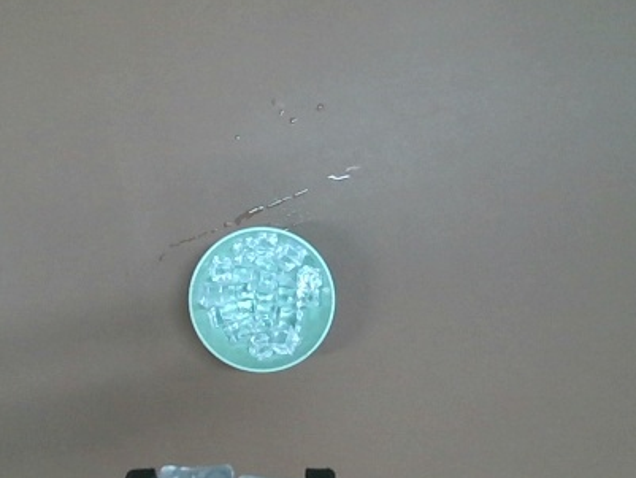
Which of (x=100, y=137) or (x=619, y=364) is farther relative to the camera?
(x=619, y=364)

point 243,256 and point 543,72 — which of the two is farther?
point 543,72

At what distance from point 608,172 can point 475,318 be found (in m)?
0.194

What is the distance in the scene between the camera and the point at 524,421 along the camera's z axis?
63.8 cm

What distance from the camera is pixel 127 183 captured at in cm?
59.8

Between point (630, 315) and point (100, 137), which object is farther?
point (630, 315)

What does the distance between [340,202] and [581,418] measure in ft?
1.098

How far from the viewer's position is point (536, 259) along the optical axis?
2.072 feet

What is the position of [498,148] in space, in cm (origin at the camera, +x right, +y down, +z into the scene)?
(17.6, -8.8, 62.4)

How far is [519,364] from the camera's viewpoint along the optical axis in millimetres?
635

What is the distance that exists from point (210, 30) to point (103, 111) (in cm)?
13.0

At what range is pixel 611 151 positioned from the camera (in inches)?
24.91

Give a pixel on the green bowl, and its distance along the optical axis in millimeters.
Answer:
(260, 299), 584 millimeters

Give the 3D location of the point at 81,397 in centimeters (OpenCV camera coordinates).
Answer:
(-24.2, 16.2, 60.3)

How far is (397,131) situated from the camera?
2.021 ft

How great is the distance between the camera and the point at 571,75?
2.055ft

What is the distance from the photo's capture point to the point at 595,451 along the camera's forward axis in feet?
2.116

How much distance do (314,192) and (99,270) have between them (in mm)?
229
